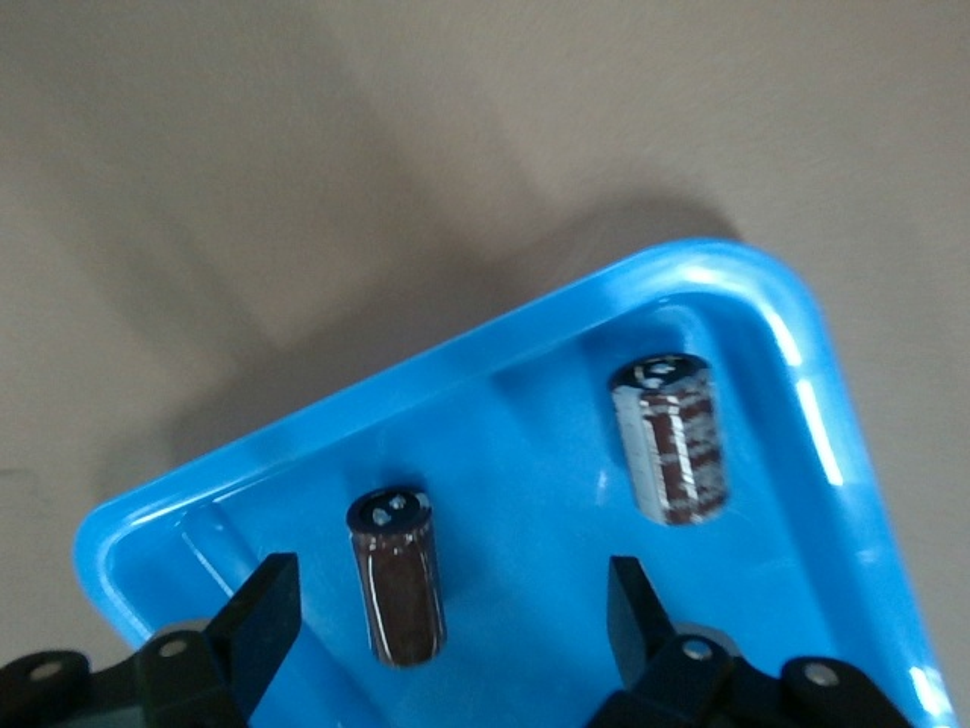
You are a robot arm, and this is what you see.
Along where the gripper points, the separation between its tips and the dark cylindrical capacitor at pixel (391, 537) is 1 in.
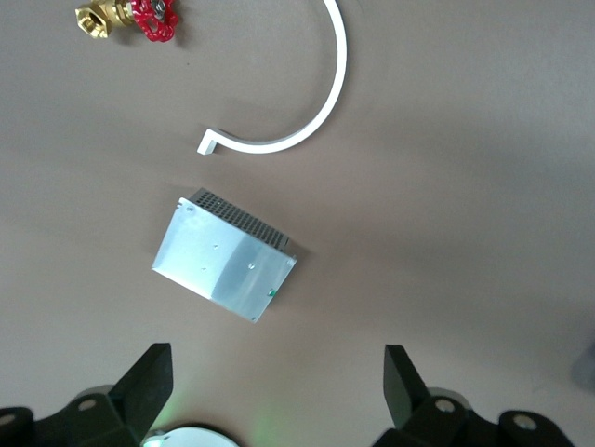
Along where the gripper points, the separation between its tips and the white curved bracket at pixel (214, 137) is 7 in.
